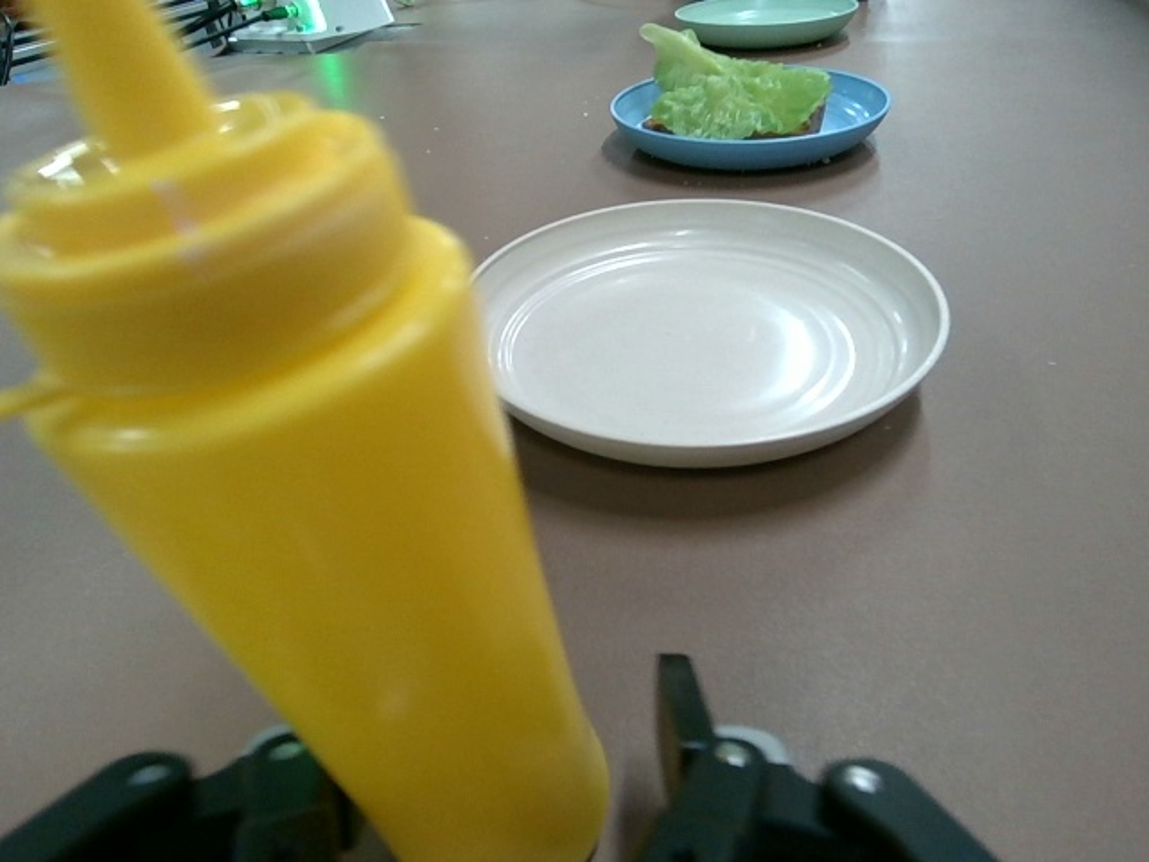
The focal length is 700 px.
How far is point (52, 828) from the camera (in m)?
0.10
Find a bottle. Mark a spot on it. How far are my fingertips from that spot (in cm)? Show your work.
Where the fingertips would meet: at (533, 687), depth ≈ 16.4 cm
Bottle: at (325, 467), depth ≈ 6.8 cm
Ahead = object depth - fingertip depth = 6.8 - 16.4 = -9.6 cm
Right of the fingertips ≈ -1.4 cm
Down from the fingertips ≈ -5.6 cm
Distance = sqrt(ahead^2 + right^2 + down^2) = sqrt((-9.6)^2 + (-1.4)^2 + (-5.6)^2) = 11.2 cm
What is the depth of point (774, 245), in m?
0.34
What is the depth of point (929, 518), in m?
0.22
